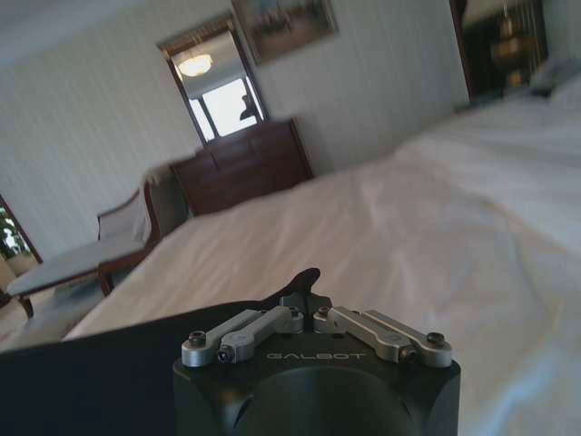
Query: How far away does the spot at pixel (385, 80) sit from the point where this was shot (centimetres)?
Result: Somewhere near 324.1 centimetres.
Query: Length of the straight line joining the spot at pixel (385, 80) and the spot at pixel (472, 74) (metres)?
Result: 0.730 metres
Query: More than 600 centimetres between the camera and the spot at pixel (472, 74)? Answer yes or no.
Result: no
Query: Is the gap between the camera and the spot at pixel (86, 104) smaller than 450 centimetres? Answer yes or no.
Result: yes
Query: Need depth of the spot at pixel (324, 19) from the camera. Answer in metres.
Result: It's 3.103 metres away.
